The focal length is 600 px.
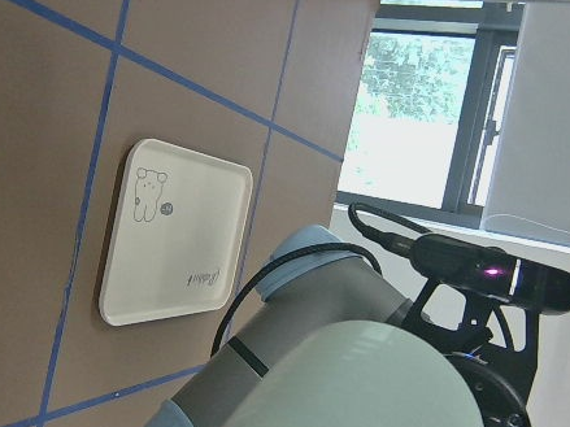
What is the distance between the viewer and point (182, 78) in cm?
73.5

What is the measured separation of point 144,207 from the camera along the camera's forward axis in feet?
2.347

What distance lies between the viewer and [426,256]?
34.0 cm

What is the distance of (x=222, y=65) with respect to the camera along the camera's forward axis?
2.663 feet

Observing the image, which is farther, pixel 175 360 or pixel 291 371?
pixel 175 360

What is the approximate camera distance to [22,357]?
586 mm

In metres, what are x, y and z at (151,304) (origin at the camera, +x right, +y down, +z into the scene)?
(-0.172, 0.117, 0.768)

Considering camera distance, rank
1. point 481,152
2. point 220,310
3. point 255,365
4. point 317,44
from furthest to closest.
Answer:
1. point 481,152
2. point 317,44
3. point 220,310
4. point 255,365

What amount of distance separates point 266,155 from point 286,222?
0.579 feet

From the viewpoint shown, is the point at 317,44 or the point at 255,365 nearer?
the point at 255,365

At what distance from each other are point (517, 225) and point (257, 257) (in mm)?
1357

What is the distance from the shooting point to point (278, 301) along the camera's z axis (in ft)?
1.470

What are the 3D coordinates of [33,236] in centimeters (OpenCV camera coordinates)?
(-24.1, 2.2, 56.6)

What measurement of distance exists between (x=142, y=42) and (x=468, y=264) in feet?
1.519

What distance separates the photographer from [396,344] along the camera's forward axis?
0.232 meters

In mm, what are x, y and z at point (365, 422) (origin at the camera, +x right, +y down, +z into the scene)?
(25, 66, 191)

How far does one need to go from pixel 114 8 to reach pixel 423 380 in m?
0.520

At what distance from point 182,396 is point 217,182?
0.461 m

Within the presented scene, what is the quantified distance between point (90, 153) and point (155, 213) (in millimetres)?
144

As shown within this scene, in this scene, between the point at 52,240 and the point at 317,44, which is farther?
the point at 317,44

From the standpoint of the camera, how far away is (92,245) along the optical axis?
25.48 inches

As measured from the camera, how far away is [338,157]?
4.282ft

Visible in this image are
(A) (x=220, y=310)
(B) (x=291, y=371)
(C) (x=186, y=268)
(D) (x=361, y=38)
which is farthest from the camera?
(D) (x=361, y=38)
